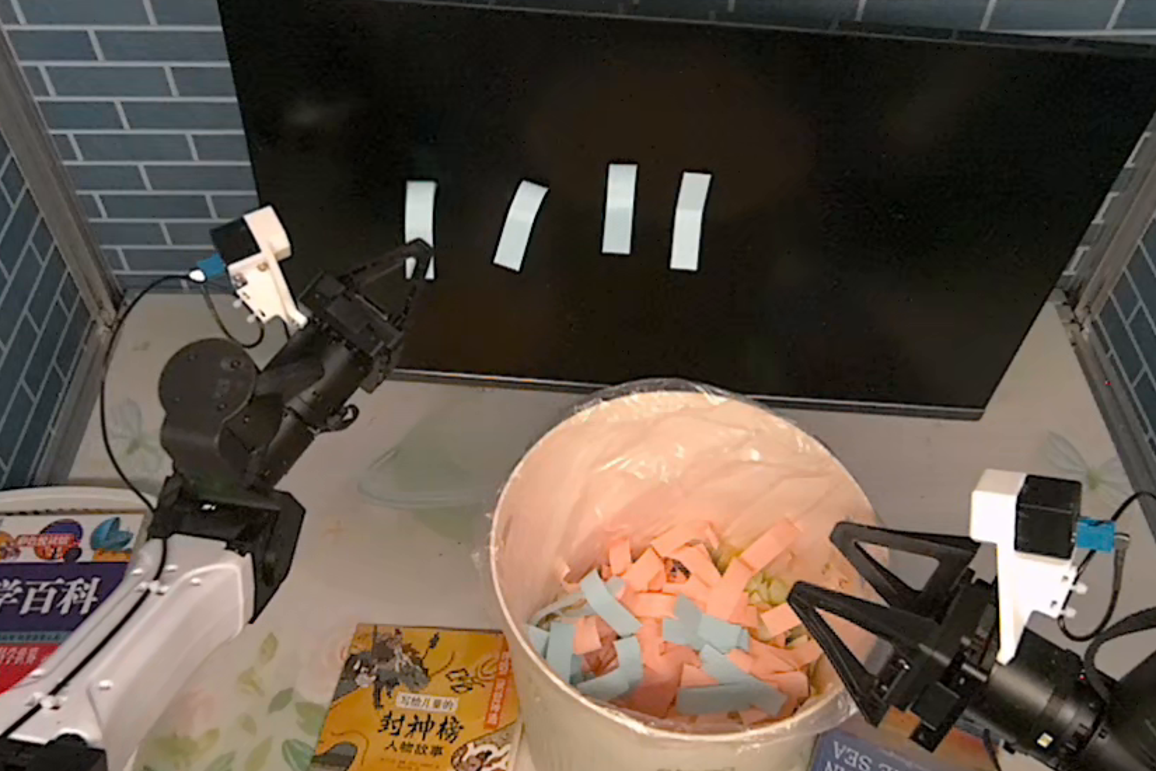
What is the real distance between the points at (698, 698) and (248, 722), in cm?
39.6
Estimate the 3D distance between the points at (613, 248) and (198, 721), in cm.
55.2
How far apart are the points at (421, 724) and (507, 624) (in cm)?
29.4
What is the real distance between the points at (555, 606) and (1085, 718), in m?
0.41
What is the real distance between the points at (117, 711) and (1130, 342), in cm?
115.0
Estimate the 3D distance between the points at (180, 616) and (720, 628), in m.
0.43
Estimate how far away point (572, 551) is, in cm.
84.3
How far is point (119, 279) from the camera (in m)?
1.25
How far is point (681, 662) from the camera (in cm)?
79.9
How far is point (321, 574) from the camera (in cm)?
103.6
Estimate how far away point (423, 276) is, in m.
0.73
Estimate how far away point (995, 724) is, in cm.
53.2
